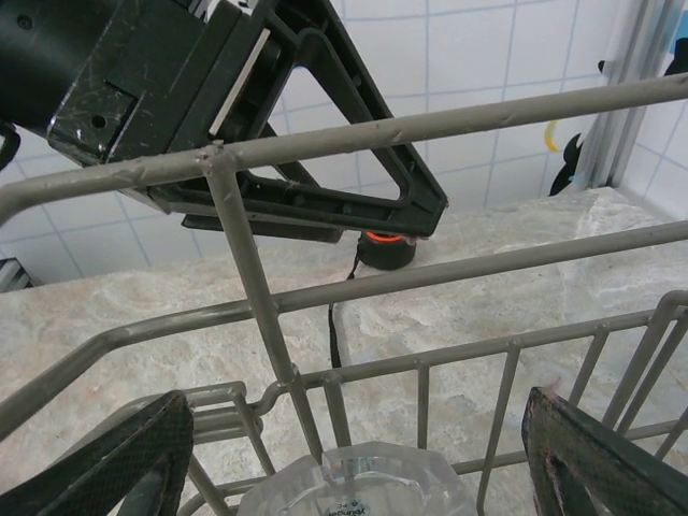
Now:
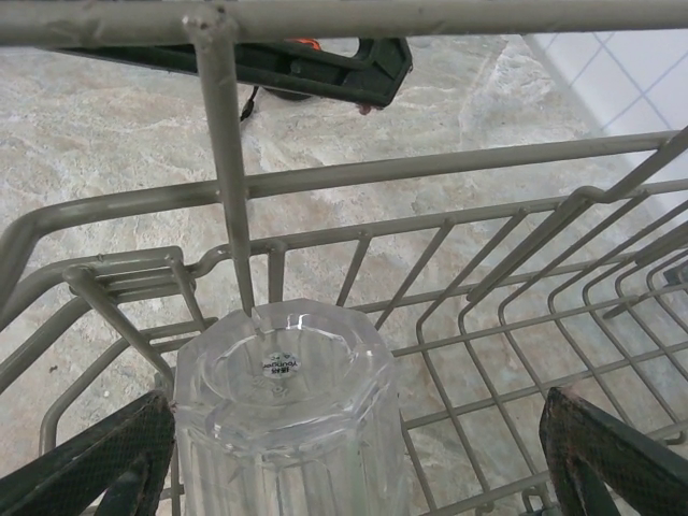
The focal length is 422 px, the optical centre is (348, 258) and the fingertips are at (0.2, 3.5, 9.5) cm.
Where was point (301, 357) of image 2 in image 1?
[370, 505]
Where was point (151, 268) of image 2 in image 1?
[217, 404]
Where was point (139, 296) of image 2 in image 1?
[210, 438]
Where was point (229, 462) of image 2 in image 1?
out of view
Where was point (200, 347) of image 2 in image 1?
[264, 495]
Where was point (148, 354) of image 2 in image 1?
[222, 513]
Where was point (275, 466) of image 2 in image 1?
out of view
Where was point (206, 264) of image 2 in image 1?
[268, 400]
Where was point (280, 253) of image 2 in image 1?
[334, 383]
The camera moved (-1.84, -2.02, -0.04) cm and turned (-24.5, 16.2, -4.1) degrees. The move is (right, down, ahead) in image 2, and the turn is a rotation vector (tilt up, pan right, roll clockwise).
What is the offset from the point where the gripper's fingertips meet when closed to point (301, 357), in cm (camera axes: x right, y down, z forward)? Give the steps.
Same point in image 1: (370, 505)
Lens distortion: small
With the camera's turn undone = (370, 505) rotated by (24.5, -16.2, 4.1) degrees = (242, 301)
Shift in x = 242 - 301 = -59 px
Pixels from centre = 242 - 348 = -106 px
Depth = (focal length * move right - pixels from centre * move ahead) / shift = (422 * (-1.84) - (-106) * (-0.04)) / (-59) = (-776.48 - 4.24) / (-59) = -780.72 / (-59) = 13.2 cm
Right of the camera = (x - centre x) * depth / focal length = (301 - 348) * 13.2 / 422 = -1.5 cm
Down from the camera = (y - centre y) * depth / focal length = (357 - 258) * 13.2 / 422 = 3.1 cm
From the fingertips = (right, down, depth) - fingertips = (-1.5, 3.1, 13.2) - (0.2, 3.5, 9.5) = (-1.7, -0.4, 3.7) cm
If I closed now, would that point be between the fingertips? no
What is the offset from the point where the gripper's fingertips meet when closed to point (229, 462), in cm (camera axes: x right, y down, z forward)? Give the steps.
Same point in image 1: out of view, so can't triangulate
Depth ~ 11.9 cm
Right of the camera = (x - centre x) * depth / focal length = (229 - 348) * 11.9 / 422 = -3.4 cm
Down from the camera = (y - centre y) * depth / focal length = (462 - 258) * 11.9 / 422 = 5.8 cm
From the fingertips = (right, down, depth) - fingertips = (-3.4, 5.8, 11.9) - (0.2, 3.5, 9.5) = (-3.6, 2.3, 2.4) cm
If I closed now, would that point be between the fingertips? no
